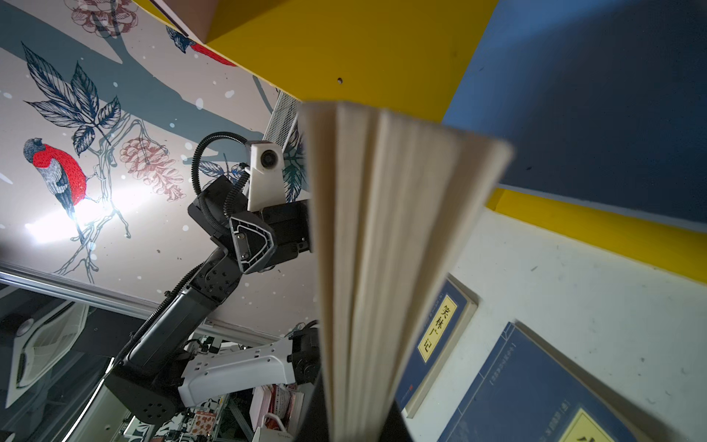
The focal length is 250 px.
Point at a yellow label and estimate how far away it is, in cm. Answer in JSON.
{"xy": [447, 307], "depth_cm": 35.7}
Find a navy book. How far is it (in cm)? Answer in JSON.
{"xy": [526, 401], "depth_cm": 23.4}
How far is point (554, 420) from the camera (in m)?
0.21
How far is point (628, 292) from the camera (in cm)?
20.7
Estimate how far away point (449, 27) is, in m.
0.28
